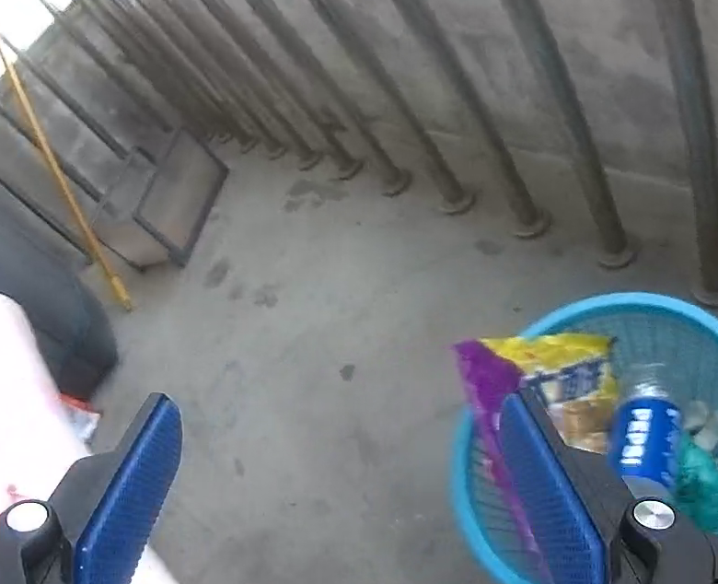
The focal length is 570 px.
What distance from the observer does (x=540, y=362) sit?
41.2cm

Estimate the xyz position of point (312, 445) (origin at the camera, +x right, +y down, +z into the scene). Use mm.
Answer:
(-63, 211, 758)

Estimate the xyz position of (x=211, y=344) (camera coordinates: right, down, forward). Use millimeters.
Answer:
(-270, 97, 1014)

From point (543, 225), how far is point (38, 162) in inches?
55.09

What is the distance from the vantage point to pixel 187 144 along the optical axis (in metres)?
1.321

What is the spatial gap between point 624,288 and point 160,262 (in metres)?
1.049

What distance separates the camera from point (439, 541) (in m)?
0.581

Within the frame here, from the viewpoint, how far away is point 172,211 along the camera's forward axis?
1237 mm

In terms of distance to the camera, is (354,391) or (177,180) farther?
(177,180)

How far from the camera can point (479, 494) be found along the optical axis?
17.44 inches

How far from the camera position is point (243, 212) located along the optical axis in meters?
1.257

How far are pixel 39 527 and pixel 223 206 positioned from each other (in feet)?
4.292

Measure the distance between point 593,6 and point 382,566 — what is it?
69.0 cm

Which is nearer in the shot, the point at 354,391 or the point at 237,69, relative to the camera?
the point at 354,391

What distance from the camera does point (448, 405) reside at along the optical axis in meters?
0.690

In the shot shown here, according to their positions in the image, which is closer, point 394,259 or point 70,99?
point 394,259

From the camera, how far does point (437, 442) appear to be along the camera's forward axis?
2.178ft

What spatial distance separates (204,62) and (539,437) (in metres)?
1.307

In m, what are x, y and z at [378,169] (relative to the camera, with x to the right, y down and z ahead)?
(0.037, -0.221, 1.013)

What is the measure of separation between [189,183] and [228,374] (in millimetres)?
564

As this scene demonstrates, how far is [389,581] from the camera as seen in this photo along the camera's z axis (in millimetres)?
577
